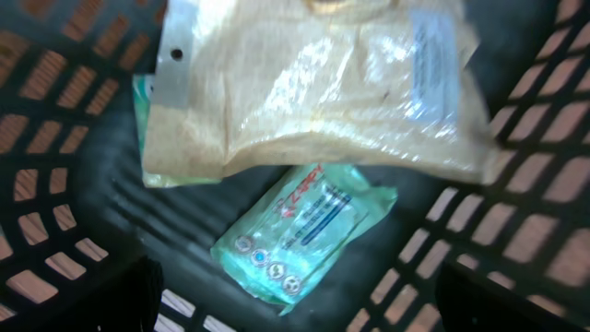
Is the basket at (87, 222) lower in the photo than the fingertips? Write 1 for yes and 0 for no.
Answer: 0.
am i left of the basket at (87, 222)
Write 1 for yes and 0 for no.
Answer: 0
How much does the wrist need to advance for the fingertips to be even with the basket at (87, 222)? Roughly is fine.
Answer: That'd be 10 cm.
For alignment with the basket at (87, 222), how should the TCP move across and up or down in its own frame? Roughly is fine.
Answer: Move the gripper 14 cm left and 5 cm down.
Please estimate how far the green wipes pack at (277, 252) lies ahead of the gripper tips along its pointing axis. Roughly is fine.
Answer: 9 cm forward.
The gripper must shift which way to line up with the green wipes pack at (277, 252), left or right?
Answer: My answer: left.
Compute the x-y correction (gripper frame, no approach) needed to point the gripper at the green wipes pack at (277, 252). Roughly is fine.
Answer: It's 1 cm left and 8 cm down.
